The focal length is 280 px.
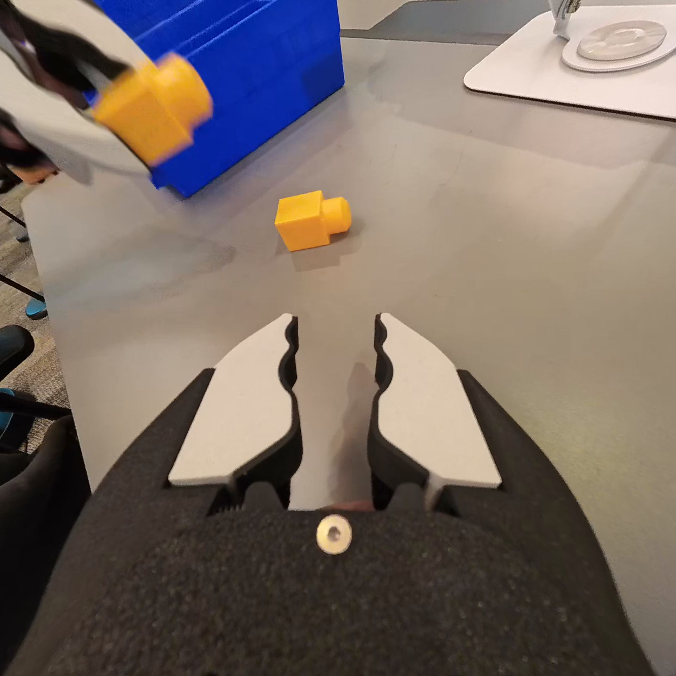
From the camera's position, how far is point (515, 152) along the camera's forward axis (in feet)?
0.792

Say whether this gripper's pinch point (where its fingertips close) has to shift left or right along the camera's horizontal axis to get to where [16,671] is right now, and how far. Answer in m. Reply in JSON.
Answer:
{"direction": "left", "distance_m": 0.043}

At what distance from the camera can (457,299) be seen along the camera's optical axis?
19.0 cm

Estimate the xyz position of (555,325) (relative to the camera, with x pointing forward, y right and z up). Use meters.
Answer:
(0.166, 0.127, 0.007)

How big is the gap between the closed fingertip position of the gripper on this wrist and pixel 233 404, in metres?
0.076

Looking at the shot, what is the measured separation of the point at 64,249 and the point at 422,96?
0.481 meters

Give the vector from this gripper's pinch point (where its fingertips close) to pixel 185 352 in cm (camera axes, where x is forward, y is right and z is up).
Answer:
(8.8, -12.3, -2.1)

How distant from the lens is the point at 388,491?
0.485 feet

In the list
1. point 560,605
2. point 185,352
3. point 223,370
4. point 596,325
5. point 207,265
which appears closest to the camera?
point 560,605

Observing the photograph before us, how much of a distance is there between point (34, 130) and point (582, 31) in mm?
474

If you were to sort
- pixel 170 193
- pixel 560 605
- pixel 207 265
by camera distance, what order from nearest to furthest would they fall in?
pixel 560 605 < pixel 207 265 < pixel 170 193

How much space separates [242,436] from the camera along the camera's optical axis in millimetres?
70

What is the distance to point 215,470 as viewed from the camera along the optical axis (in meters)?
0.063

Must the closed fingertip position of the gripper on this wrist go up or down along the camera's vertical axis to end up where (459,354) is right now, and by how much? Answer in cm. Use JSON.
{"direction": "down", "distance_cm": 1.9}

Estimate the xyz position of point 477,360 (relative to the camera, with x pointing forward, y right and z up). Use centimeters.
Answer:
(16.8, 8.3, -1.3)

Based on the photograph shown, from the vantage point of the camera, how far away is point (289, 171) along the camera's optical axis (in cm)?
31.9

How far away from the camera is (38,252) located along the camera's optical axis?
384 mm

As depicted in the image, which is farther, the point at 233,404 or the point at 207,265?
the point at 207,265

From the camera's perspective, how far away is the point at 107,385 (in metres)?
0.236

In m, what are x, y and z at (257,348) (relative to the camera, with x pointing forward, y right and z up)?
(0.102, -0.029, -0.004)

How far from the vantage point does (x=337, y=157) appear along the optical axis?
12.13 inches

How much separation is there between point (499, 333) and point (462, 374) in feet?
0.329

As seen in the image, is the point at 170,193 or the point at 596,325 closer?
the point at 596,325

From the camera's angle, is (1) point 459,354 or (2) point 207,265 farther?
(2) point 207,265

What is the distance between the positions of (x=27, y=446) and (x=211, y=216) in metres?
1.570

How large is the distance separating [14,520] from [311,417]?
0.748 ft

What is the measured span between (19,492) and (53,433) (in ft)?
0.246
